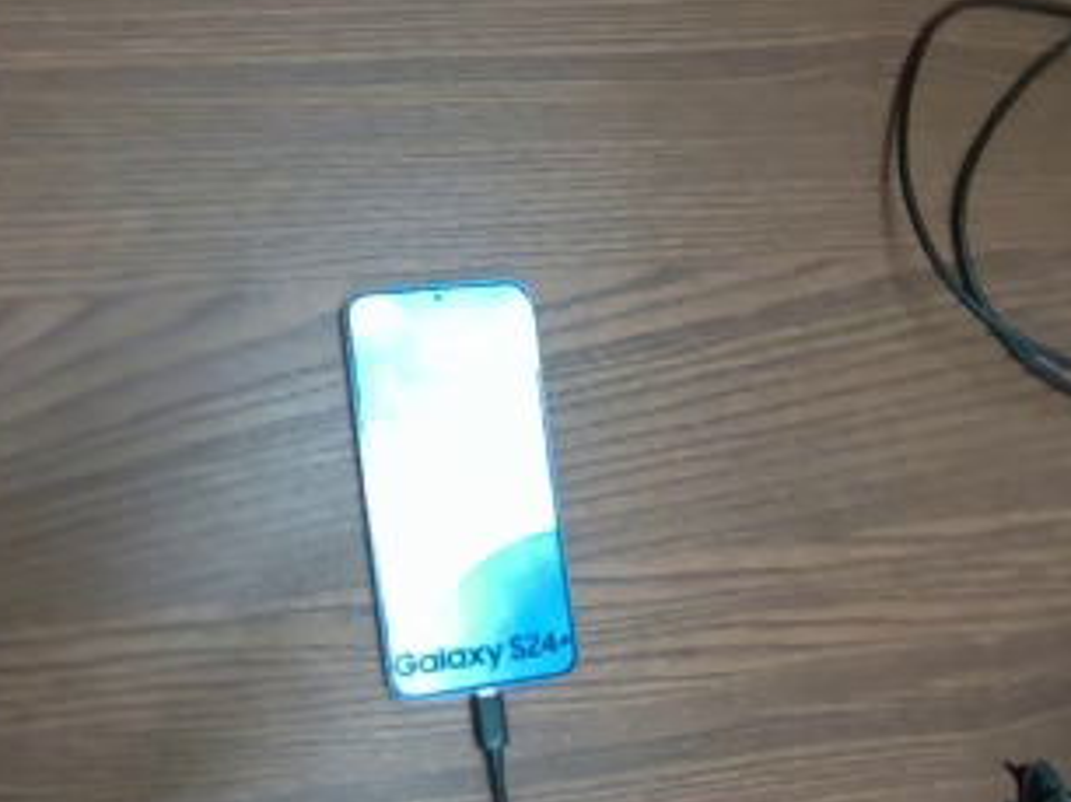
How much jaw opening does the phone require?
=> 7.5 centimetres
